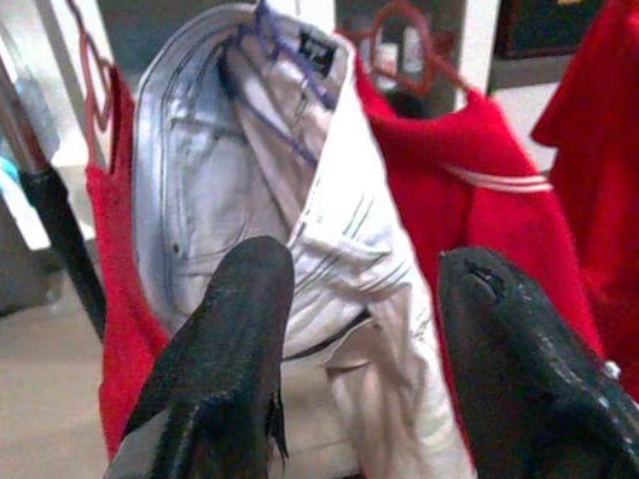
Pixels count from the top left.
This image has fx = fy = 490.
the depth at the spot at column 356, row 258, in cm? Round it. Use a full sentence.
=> Looking through the camera, the spot at column 356, row 258 is about 26 cm away.
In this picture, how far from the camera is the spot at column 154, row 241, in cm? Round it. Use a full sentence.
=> The range from the camera to the spot at column 154, row 241 is 34 cm.
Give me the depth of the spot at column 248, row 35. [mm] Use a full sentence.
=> The camera sees the spot at column 248, row 35 at a depth of 345 mm.
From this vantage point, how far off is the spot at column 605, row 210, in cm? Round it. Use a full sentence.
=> From where the picture was taken, the spot at column 605, row 210 is about 54 cm away.
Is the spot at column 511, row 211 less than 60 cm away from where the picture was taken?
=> Yes.
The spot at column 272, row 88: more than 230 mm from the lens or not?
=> Yes.
